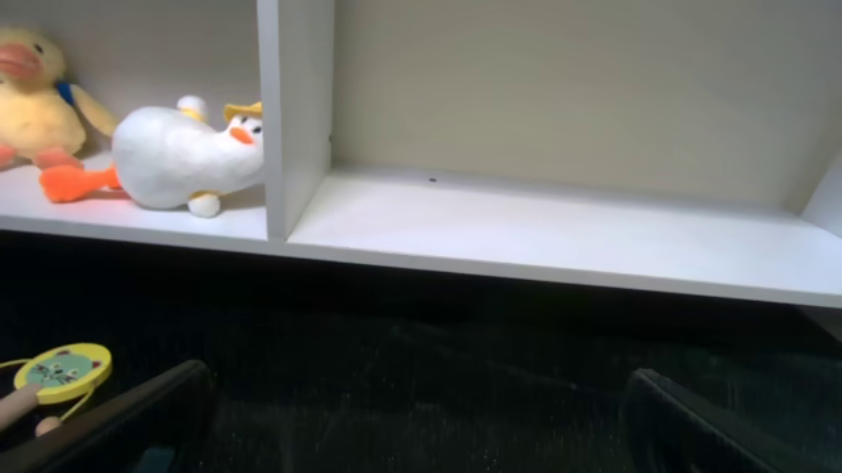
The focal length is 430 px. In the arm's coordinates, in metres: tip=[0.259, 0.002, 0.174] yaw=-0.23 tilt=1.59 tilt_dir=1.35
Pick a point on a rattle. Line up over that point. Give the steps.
Rattle: at (59, 372)
Going straight down, the gripper lands: below the picture
Offset right in the picture ≈ -0.223 m
Offset up in the picture ≈ 0.129 m
Picture right, in the arm's axes = (cos(yaw), sin(yaw)) = (cos(-0.23), sin(-0.23)) = (0.974, -0.228)
Picture up, in the arm's axes = (-sin(yaw), cos(yaw)) = (0.228, 0.974)
Move = offset right · picture right + offset up · picture up = -0.223 · (0.974, -0.228) + 0.129 · (0.228, 0.974) = (-0.188, 0.176) m
New position = tip + move = (0.259, 0.002) + (-0.188, 0.176) = (0.071, 0.178) m
Distance to move = √((-0.188)² + 0.176²) = 0.258 m
Already lined up (within 0.02 m)? 0.258 ≥ 0.02, so no
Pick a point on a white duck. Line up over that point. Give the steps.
White duck: at (186, 158)
Going straight down, the gripper lands: below the picture
Offset right in the picture ≈ -0.165 m
Offset up in the picture ≈ 0.215 m
Picture right, in the arm's axes = (cos(yaw), sin(yaw)) = (cos(-0.23), sin(-0.23)) = (0.974, -0.228)
Picture up, in the arm's axes = (-sin(yaw), cos(yaw)) = (0.228, 0.974)
Move = offset right · picture right + offset up · picture up = -0.165 · (0.974, -0.228) + 0.215 · (0.228, 0.974) = (-0.112, 0.247) m
New position = tip + move = (0.259, 0.002) + (-0.112, 0.247) = (0.147, 0.249) m
Distance to move = √((-0.112)² + 0.247²) = 0.271 m
Already lined up (within 0.02 m)? 0.271 ≥ 0.02, so no
